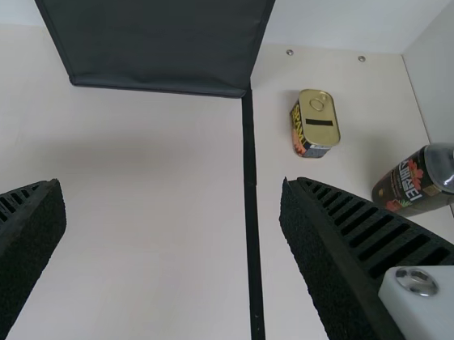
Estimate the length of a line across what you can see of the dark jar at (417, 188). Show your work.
Real size: about 7.7 cm
Opposite edges: (408, 157), (424, 212)
Size in pixels = sqrt((424 - 408)^2 + (212 - 157)^2) = 57 px
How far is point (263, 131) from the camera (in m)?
0.517
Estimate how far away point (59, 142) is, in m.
0.483
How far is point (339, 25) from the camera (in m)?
0.565
